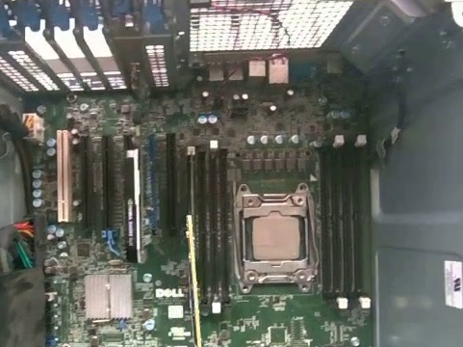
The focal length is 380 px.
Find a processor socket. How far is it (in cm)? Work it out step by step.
Location: (275, 236)
Edges: (274, 194), (277, 282)
Apparent size = √((277 − 274)² + (282 − 194)²) = 88 px
Physical size ≈ 8.3 cm
Depth = focal length × physical size ÷ apparent size = 380 × 8.3 ÷ 88 = 35.8 cm
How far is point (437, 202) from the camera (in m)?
0.266
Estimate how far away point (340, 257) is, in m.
0.358
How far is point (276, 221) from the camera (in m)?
0.356
